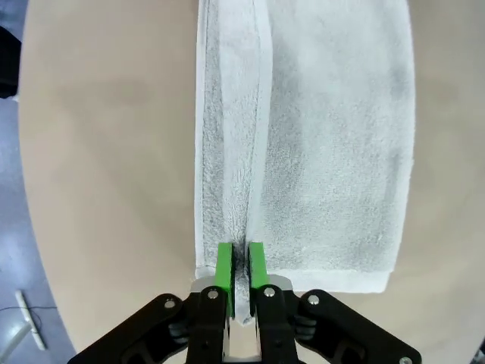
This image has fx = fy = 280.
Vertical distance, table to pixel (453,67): 0.0 cm
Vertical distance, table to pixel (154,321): 11.2 cm
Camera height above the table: 19.5 cm
